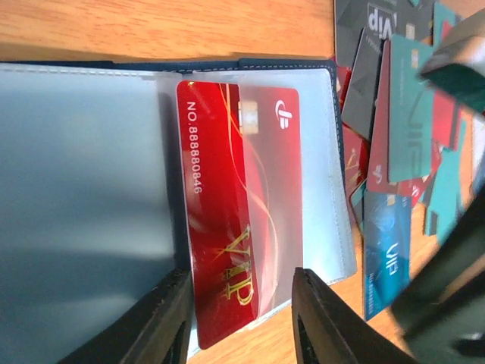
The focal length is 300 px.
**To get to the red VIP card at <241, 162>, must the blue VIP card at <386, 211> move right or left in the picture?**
Left

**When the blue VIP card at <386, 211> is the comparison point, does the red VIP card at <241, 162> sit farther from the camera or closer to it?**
Closer

